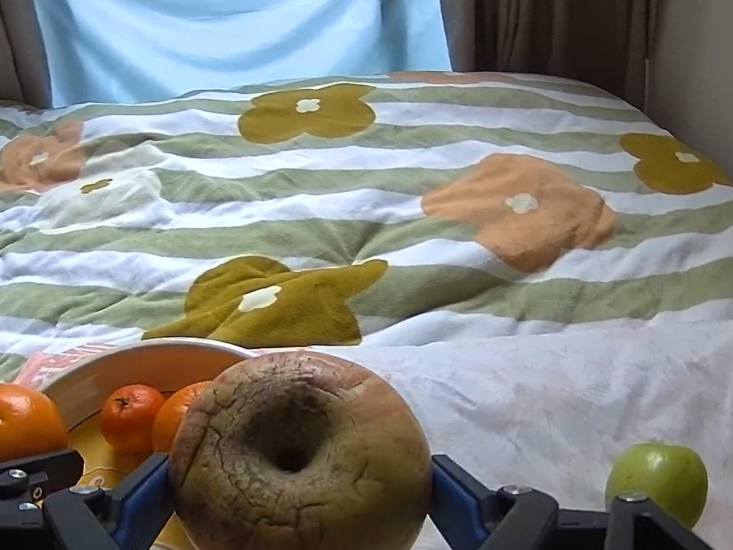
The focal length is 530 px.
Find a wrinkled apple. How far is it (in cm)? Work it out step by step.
Position in the image: (301, 474)
Opposite edges: (181, 423), (421, 530)
Apparent size = √((421 − 181)² + (530 − 423)²) = 263 px
Physical size ≈ 6.1 cm
Distance = focal length × physical size / apparent size = 530 × 6.1 / 263 = 12.3 cm
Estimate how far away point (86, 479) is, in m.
0.272
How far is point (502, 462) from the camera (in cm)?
25.4
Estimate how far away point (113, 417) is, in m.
0.266
